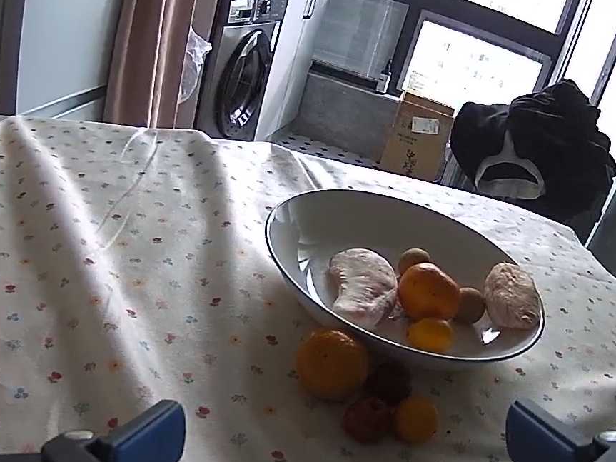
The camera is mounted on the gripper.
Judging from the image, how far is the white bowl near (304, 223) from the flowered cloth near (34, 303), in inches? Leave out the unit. 8.0
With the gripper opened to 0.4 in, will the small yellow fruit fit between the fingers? no
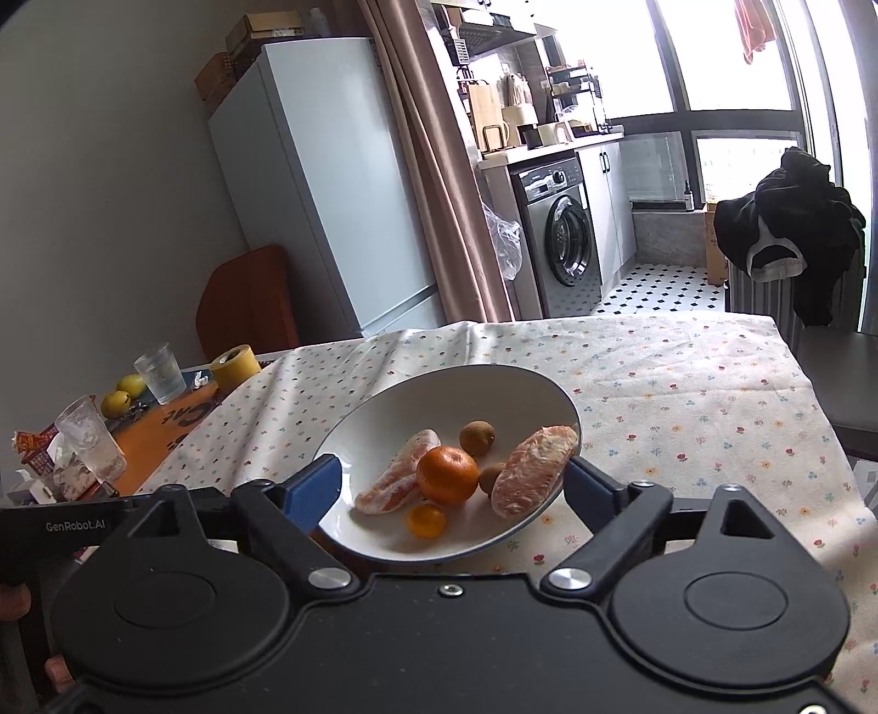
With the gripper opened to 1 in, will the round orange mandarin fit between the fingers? no
